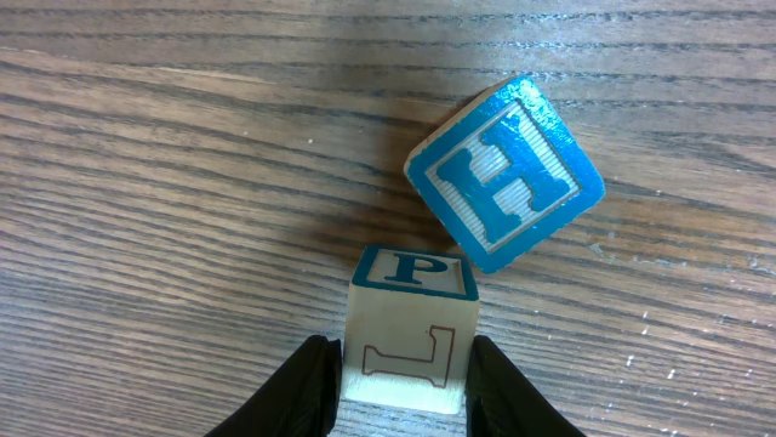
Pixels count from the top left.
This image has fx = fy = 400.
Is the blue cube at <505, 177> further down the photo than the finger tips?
no
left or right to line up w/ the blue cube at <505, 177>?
right
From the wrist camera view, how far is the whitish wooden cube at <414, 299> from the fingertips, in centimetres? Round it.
2 centimetres
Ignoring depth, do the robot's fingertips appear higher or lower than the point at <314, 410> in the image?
higher
